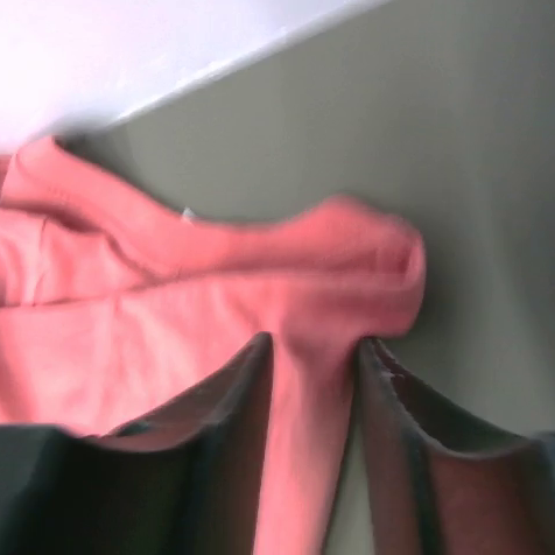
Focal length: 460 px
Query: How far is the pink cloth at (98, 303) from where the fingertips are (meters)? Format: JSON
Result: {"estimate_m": 0.103}
